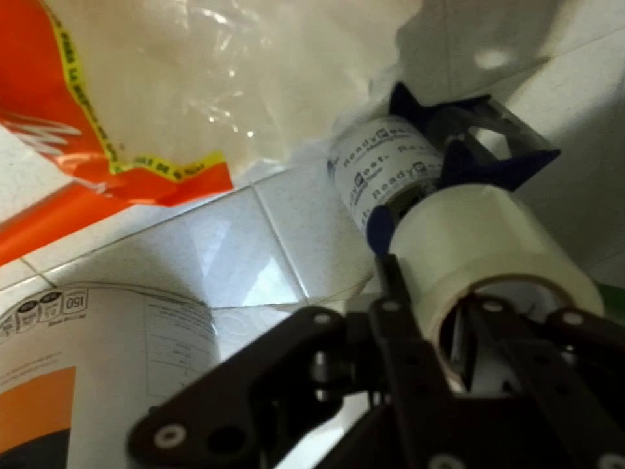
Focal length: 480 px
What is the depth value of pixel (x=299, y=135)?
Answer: 15.8 cm
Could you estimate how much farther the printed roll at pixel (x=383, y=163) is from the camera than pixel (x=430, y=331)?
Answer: 6.5 cm
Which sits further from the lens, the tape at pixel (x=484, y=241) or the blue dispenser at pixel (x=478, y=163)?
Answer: the blue dispenser
